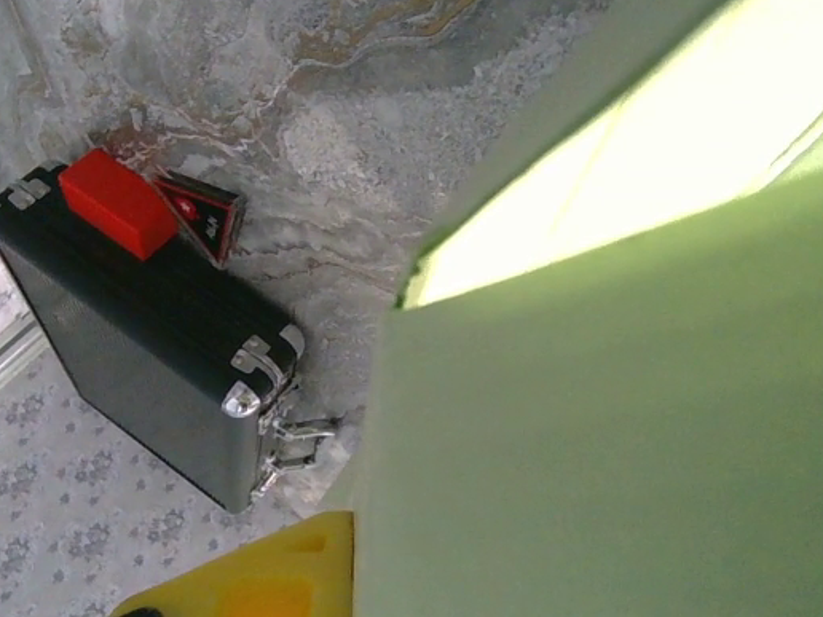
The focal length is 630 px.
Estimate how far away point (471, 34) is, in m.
0.17
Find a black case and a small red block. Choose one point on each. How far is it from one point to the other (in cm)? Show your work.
Black case: pixel (166, 341), depth ≈ 34.1 cm
Small red block: pixel (106, 193), depth ≈ 34.5 cm
Gap across the image ≈ 8.9 cm
Depth gap = 34.5 − 34.1 = 0.4 cm
Straight-line distance = √(gap across the image² + depth gap²) = √(8.9² + 0.4²) = 8.9 cm
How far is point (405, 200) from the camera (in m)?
0.24
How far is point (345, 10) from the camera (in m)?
0.19
